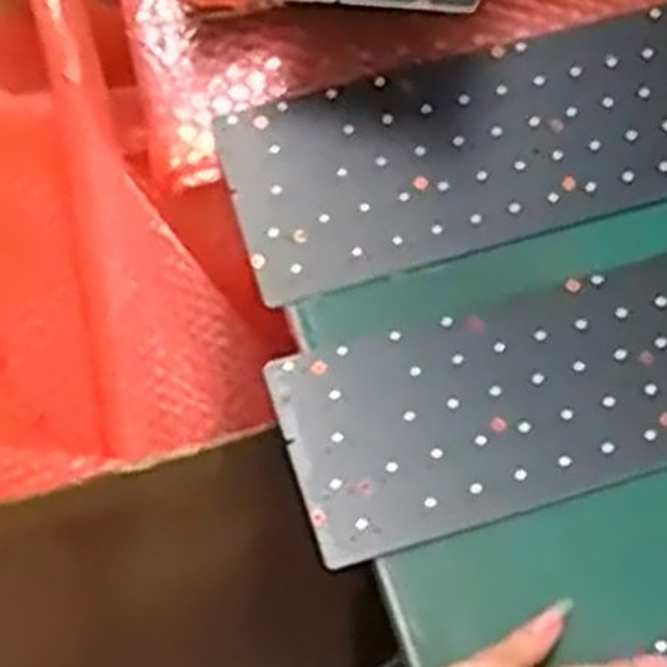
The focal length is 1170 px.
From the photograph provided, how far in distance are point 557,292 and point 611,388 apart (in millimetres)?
52

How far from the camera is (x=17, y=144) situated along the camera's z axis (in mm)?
964

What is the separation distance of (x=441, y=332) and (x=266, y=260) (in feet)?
0.276

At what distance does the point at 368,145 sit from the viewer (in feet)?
1.751

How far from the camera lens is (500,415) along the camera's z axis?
48.2cm

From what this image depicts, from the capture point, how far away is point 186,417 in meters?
0.756

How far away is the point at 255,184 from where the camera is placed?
52.5 centimetres

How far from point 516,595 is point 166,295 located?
38.6cm

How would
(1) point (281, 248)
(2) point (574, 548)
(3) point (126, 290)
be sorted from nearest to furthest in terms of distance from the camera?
(2) point (574, 548), (1) point (281, 248), (3) point (126, 290)

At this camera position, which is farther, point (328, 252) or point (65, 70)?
point (65, 70)

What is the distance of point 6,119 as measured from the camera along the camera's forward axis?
0.981m

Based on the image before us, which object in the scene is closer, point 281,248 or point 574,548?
point 574,548

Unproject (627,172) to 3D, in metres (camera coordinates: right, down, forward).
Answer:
(0.137, -0.075, 0.540)

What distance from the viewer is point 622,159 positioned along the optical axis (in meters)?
0.542

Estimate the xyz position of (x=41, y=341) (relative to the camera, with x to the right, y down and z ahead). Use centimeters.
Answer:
(-21.8, 0.6, 87.8)

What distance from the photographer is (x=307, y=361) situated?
49.5cm

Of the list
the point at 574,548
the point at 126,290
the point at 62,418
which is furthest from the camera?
the point at 62,418

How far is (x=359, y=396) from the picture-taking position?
48.7 centimetres

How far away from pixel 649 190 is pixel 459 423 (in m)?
0.152

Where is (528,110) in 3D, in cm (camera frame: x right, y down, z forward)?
(9.2, -10.5, 54.4)

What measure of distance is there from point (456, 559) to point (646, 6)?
292mm

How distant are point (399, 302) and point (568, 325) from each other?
7.4cm
